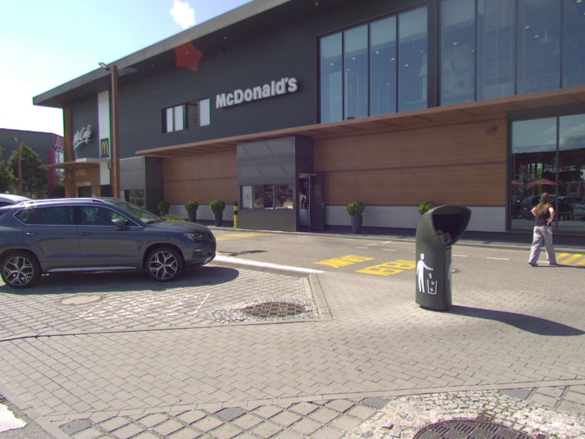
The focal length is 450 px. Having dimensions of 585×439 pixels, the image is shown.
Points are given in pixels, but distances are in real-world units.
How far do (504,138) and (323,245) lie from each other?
651 centimetres

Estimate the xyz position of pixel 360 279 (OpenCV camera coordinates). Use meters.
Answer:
(1.29, 1.09, 8.42)

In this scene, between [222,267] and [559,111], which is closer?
[222,267]

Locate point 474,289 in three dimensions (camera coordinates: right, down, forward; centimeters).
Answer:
(288, 108, 696)

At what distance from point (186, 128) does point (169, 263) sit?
18112 mm

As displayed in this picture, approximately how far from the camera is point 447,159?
14630mm

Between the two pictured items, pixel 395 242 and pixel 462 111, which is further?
pixel 395 242

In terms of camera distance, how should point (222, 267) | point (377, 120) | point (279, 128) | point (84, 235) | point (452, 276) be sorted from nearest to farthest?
point (452, 276)
point (84, 235)
point (222, 267)
point (377, 120)
point (279, 128)

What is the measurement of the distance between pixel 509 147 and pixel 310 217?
322 inches

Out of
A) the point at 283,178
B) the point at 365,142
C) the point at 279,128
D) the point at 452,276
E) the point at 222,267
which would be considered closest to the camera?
the point at 452,276

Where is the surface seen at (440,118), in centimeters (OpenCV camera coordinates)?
(483, -320, 1429)

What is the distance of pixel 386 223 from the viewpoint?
1635 centimetres

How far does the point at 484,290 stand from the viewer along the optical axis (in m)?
6.89

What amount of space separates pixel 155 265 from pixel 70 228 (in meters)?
1.75

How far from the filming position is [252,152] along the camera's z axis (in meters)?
19.6

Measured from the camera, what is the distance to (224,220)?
2283 centimetres

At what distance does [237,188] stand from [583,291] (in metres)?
17.0

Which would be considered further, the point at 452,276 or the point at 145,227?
the point at 145,227

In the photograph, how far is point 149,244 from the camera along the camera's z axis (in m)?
8.52

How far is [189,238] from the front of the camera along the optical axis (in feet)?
28.8

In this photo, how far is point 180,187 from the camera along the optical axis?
25.4 m

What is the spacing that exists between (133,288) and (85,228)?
139 cm

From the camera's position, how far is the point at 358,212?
1638 cm
